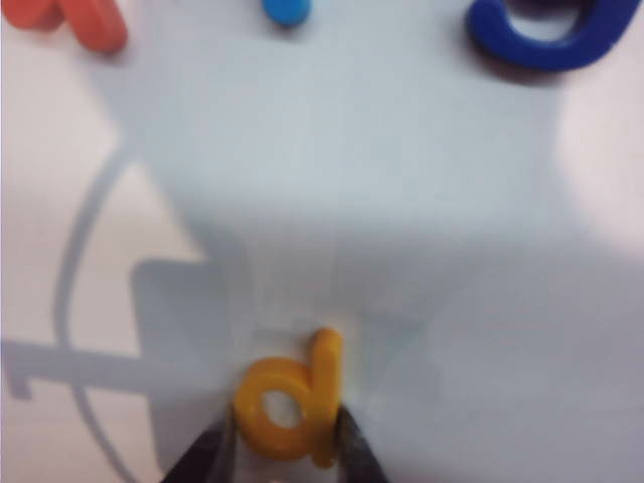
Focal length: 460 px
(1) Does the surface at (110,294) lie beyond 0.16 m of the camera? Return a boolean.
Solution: false
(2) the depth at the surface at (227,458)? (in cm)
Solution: 8.9 cm
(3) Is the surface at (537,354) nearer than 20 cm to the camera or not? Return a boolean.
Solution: true
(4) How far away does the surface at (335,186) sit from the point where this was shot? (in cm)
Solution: 8.2 cm
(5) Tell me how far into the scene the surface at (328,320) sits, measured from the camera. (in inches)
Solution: 3.6 in
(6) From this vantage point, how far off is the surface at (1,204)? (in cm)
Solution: 9.6 cm
